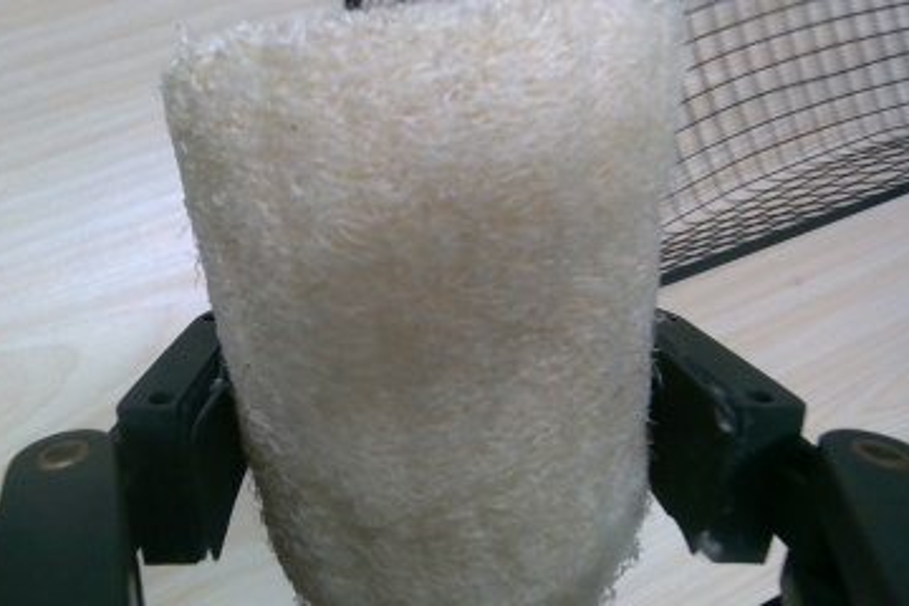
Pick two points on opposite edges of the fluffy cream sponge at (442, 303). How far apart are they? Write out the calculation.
True size ≈ 5.2 cm
Opposite edges: (213, 303), (652, 303)
Size in pixels = 652 - 213 = 439 px
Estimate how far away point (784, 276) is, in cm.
28.3
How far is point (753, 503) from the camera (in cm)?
7.0
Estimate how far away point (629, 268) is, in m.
0.060
